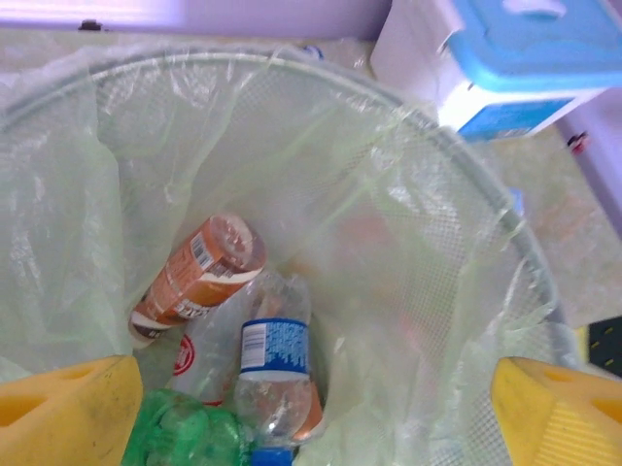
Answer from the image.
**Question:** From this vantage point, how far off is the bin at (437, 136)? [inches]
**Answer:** 7.8 inches

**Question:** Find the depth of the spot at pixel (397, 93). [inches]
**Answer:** 7.8 inches

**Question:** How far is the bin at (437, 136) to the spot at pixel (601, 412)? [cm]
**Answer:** 15.7 centimetres

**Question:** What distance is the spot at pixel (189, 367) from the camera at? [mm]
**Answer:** 330 millimetres

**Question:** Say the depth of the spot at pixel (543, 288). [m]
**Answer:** 0.180 metres

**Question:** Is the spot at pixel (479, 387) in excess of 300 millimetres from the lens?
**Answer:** nope

